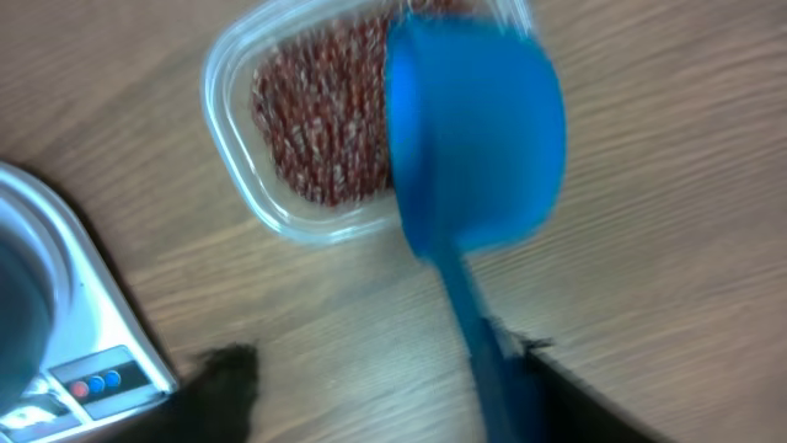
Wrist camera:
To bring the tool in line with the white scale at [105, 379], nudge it left.
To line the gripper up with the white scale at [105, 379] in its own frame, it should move 0.216m left and 0.163m down.
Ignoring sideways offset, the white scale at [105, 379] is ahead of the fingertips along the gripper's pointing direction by 0.148m.
